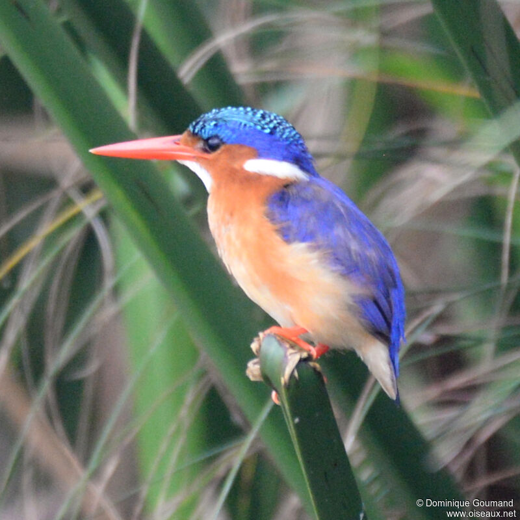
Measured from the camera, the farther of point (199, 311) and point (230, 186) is point (230, 186).
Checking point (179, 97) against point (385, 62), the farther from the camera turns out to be point (385, 62).
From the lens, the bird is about 12.8 inches away.
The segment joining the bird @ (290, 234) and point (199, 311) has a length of 1.6 inches.
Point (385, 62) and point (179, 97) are 4.7 inches apart.
